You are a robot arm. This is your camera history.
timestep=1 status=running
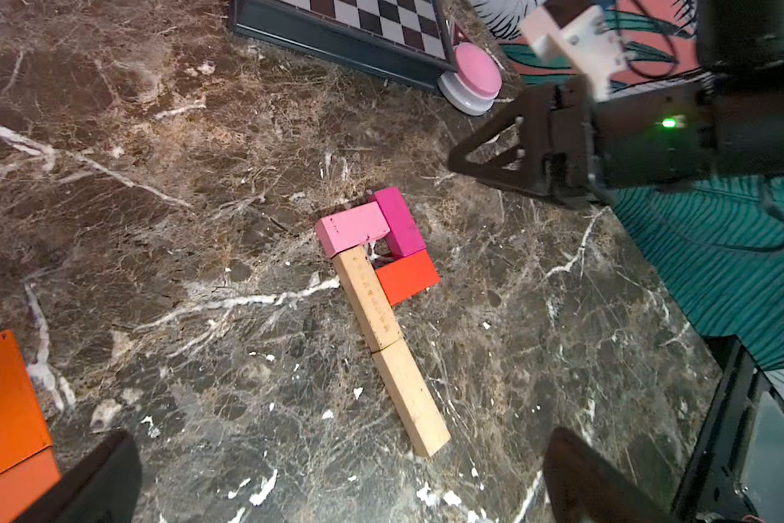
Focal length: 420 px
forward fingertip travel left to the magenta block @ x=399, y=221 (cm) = 27
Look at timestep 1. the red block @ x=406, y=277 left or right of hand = right
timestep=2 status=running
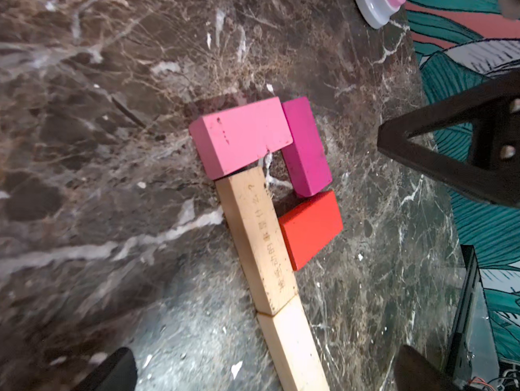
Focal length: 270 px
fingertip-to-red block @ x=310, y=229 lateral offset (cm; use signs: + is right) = 3
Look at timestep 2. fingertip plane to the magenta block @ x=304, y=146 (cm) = 11
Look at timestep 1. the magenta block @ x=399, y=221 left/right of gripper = right
